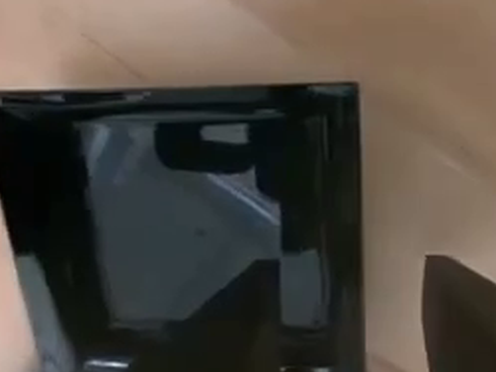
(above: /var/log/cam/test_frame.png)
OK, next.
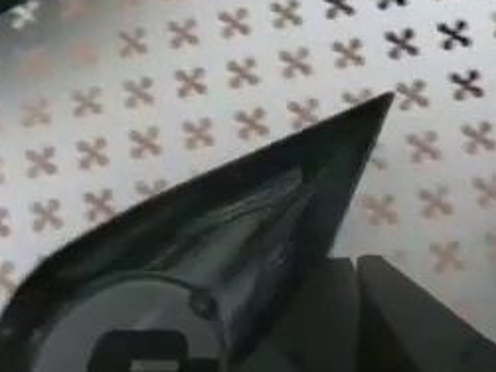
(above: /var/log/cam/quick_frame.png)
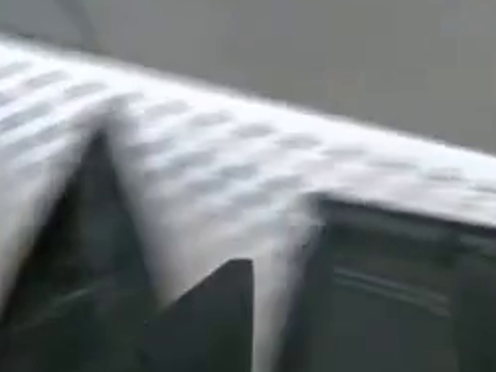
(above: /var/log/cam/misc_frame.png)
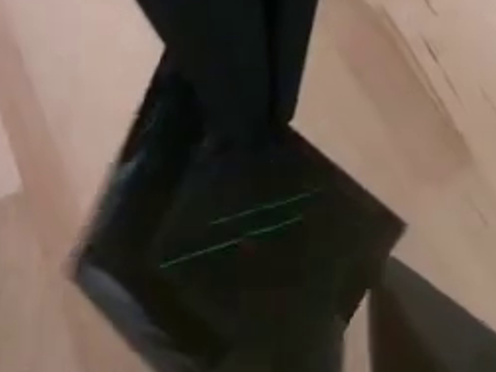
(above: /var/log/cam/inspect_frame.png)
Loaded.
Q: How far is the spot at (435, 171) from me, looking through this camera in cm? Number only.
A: 20.8
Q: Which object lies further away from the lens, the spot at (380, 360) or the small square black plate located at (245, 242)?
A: small square black plate located at (245, 242)
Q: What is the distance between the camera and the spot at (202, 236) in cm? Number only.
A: 12.6
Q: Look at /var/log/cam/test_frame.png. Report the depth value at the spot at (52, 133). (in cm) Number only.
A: 12.2
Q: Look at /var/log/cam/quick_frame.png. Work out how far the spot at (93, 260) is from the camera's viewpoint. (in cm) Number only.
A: 12.3
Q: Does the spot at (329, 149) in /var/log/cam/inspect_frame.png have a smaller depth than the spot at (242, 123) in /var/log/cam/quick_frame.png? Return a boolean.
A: false
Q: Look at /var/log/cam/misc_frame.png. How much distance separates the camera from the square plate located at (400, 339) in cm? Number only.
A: 16.7
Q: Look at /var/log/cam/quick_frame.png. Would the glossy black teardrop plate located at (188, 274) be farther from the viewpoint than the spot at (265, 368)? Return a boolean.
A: true
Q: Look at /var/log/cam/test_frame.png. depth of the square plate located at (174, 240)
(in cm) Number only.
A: 12.6
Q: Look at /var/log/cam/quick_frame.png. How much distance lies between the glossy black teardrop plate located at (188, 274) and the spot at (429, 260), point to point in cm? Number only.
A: 4.7
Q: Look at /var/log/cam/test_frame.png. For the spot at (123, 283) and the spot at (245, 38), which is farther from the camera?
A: spot at (123, 283)
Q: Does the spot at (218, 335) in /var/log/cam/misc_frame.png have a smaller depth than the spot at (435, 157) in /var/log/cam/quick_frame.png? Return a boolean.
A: true
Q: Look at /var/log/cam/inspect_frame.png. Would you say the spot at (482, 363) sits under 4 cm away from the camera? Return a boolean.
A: false
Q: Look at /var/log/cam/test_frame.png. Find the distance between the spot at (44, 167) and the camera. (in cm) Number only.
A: 12.5
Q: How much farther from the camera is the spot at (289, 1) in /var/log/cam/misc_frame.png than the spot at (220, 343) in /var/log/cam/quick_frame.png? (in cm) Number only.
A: 137.8
